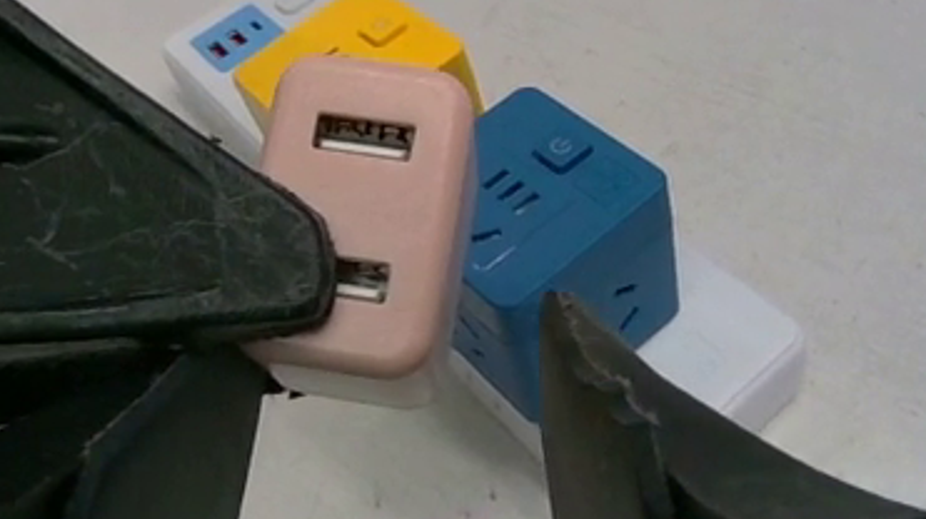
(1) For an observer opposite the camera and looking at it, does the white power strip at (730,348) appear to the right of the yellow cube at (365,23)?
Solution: no
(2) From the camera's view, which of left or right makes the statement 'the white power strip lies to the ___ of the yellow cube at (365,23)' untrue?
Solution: left
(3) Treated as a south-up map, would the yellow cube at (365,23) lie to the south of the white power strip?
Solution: yes
